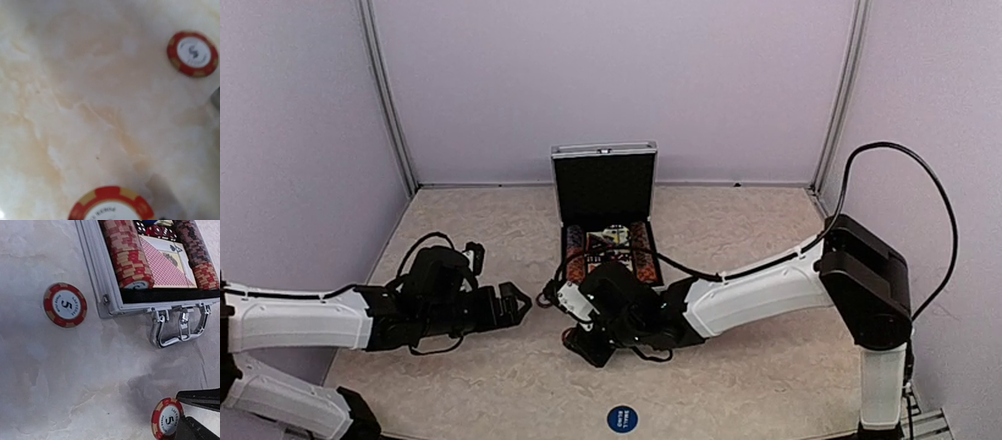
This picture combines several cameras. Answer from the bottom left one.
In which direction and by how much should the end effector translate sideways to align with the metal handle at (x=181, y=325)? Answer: 117 mm to the right
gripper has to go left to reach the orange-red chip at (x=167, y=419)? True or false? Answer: False
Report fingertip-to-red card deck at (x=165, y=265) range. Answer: 215 mm
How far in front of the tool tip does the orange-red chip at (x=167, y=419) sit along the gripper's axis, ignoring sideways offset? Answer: 55 mm
